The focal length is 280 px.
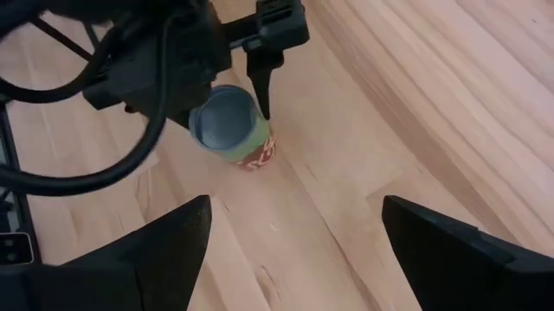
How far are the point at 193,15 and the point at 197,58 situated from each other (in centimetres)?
2.5

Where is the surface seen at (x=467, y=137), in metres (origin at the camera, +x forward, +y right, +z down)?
(0.279, 0.193, -0.020)

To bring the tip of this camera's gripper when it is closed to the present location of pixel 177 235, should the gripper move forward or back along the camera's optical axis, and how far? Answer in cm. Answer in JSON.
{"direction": "back", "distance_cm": 3.3}

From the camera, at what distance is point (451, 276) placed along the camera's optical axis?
0.240ft

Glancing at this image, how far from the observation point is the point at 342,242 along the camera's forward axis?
0.280 meters

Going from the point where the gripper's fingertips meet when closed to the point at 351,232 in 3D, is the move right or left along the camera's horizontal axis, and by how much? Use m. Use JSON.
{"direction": "right", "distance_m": 0.065}

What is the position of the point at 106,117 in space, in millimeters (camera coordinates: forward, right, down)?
(385, -232, -55)

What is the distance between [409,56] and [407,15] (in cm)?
5.4

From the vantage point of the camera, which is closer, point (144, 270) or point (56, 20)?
point (144, 270)

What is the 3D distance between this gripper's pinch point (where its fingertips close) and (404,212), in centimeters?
3.6

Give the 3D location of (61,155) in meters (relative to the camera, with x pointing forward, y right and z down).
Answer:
(0.387, -0.296, -0.004)

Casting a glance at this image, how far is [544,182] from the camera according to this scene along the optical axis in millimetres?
256

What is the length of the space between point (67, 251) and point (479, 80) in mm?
514

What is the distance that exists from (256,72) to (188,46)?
3.05 inches

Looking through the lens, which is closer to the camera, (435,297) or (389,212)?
(435,297)

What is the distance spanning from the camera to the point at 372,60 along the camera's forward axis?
32.2 centimetres

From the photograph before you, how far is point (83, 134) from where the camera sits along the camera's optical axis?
387 millimetres

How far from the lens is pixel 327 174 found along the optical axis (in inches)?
11.81

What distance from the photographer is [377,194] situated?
11.20 inches

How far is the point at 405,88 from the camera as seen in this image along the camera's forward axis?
30.5 centimetres

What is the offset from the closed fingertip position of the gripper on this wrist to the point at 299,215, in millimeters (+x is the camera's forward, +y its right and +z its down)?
(187, 15, 42)

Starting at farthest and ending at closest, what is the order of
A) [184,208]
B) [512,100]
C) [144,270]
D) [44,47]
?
1. [44,47]
2. [512,100]
3. [184,208]
4. [144,270]

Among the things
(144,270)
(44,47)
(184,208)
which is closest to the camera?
(144,270)

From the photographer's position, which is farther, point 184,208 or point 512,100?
point 512,100

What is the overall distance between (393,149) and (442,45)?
0.436 ft

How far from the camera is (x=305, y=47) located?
1.131ft

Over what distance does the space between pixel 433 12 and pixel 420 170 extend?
0.616 ft
